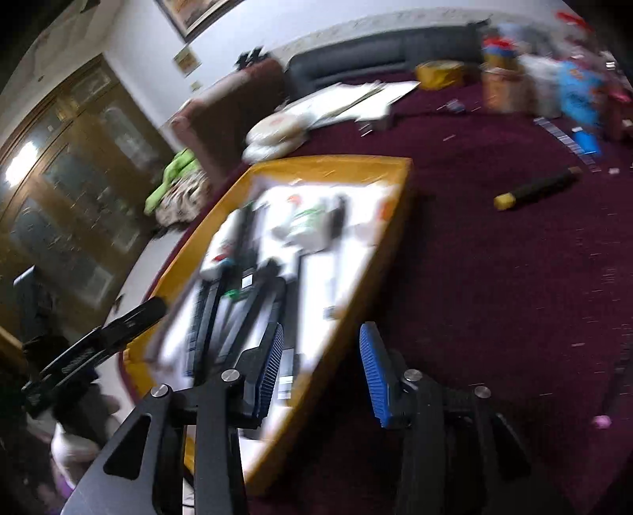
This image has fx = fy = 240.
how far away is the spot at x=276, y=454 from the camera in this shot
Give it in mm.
Close to 115 millimeters.
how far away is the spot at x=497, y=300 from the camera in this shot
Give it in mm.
Close to 142 millimeters.
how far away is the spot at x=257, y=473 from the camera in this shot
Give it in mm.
Close to 103 millimeters.
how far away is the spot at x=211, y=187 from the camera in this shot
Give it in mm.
Close to 1391 millimeters.
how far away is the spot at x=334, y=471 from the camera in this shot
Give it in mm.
Close to 121 millimeters.
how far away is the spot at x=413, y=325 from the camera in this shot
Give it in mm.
Close to 161 millimeters.
